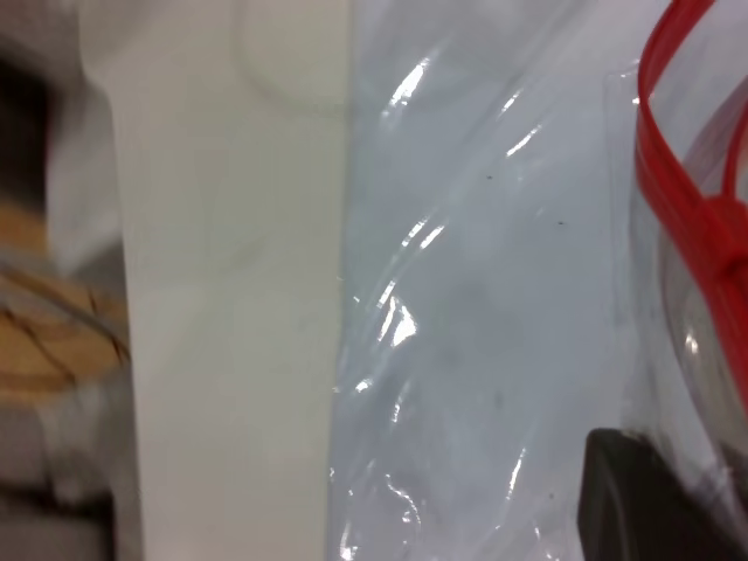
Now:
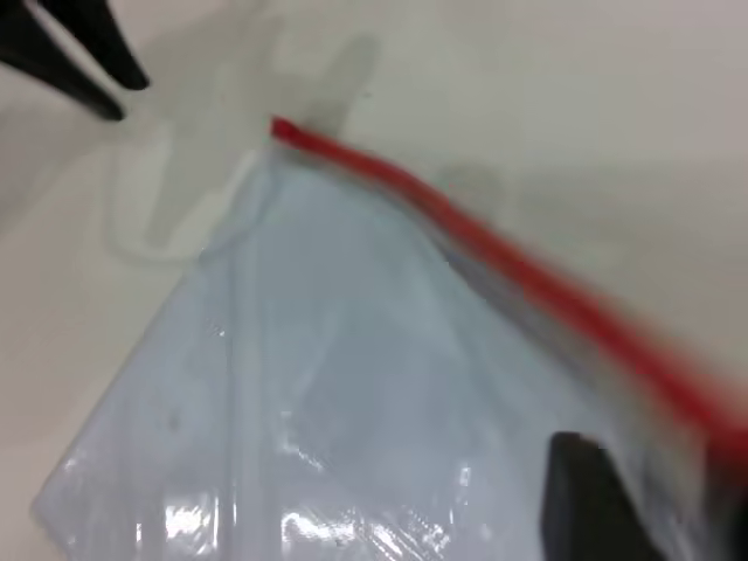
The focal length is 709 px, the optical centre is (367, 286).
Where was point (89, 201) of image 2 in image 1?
out of view
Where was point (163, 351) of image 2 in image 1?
[373, 200]
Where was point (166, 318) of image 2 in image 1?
[380, 159]
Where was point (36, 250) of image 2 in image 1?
[219, 46]
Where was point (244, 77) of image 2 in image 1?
out of view
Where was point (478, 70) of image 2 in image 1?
out of view
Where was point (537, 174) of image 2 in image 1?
out of view
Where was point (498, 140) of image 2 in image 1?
out of view
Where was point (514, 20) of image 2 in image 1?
out of view
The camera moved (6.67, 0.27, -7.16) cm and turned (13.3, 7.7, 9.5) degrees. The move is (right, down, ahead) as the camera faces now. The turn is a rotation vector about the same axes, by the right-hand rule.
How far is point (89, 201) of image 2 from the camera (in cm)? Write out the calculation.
Match in image 1: out of view, so can't triangulate
Depth ≈ 44.6 cm
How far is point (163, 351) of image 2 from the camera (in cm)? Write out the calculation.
Match in image 1: (373, 200)
Lens distortion: small
Corrected for the turn = (373, 200) rotated by (-13.3, -7.7, -9.5) degrees = (277, 373)
Disparity in x = 277 − 163 = 114 px
Pixels from centre = 277 − 367 = -90 px
Depth = (focal length × move right − pixels from centre × move ahead) ÷ disparity = (709 × 6.67 − (-90) × (-7.16)) ÷ 114 = (4729.03 − 644.4) ÷ 114 = 4084.63 ÷ 114 = 35.8 cm
